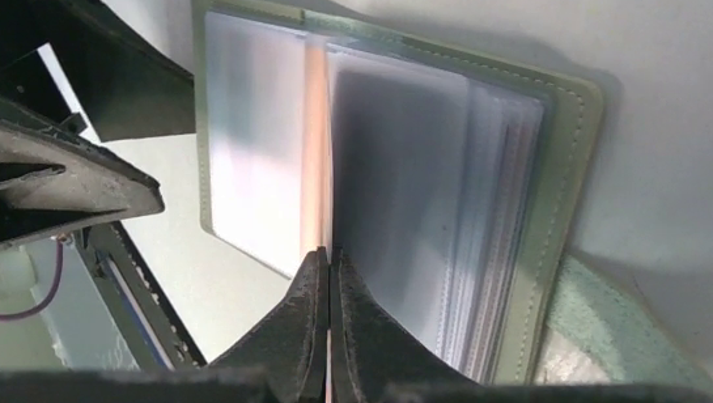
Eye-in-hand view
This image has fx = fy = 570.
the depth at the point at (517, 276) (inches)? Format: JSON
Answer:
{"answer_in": 5.8}
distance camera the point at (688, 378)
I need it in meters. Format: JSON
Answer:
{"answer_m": 0.123}
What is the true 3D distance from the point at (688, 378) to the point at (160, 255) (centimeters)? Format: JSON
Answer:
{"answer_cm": 33.2}
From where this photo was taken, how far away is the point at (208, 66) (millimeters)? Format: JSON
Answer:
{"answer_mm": 214}
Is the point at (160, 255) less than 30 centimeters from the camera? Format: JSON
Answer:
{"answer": false}
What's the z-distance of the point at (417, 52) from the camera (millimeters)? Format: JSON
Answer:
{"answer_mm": 152}
